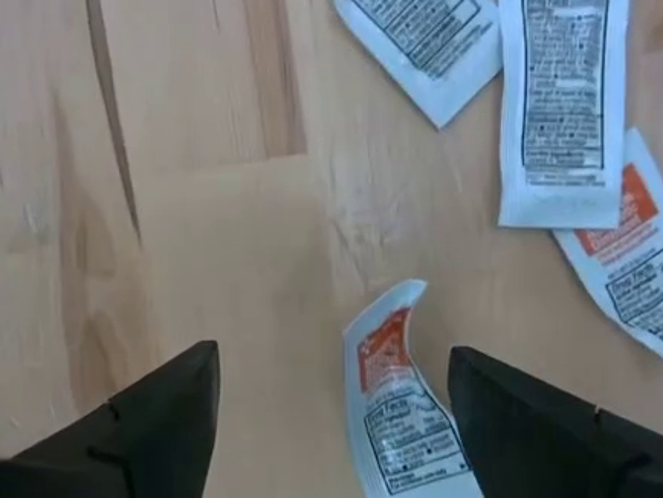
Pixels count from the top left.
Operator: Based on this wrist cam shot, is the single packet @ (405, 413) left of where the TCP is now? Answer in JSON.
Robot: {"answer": false}
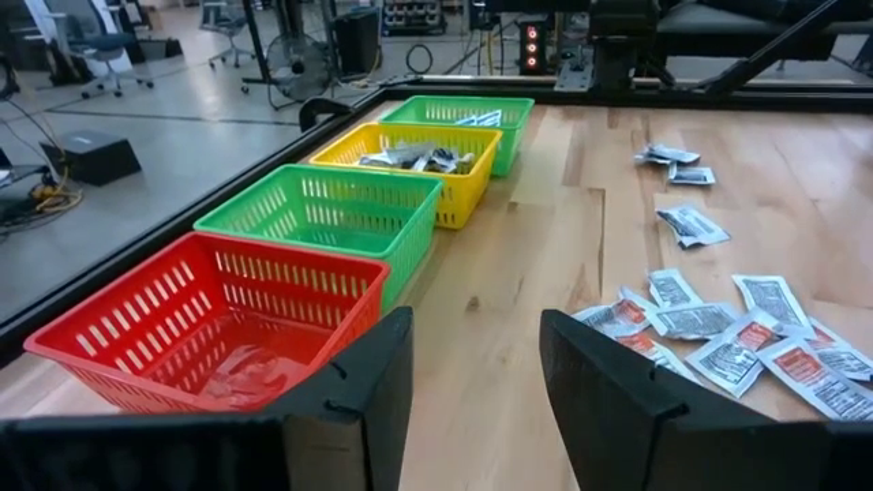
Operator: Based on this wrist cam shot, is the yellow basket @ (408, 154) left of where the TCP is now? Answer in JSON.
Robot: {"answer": true}
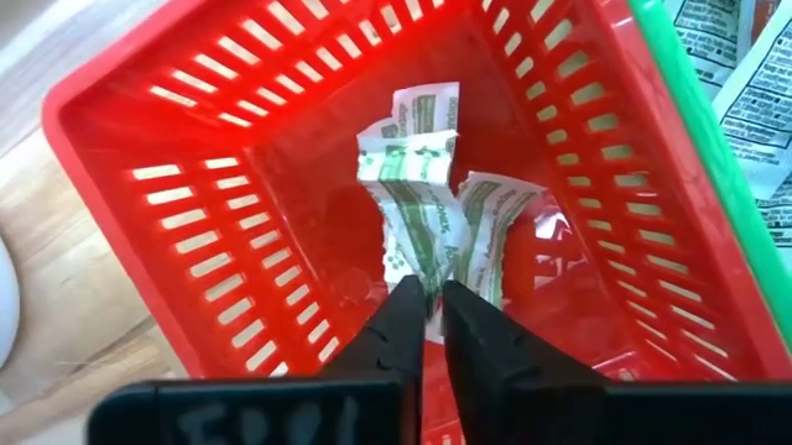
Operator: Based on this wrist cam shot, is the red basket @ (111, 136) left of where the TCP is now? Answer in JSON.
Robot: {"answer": true}
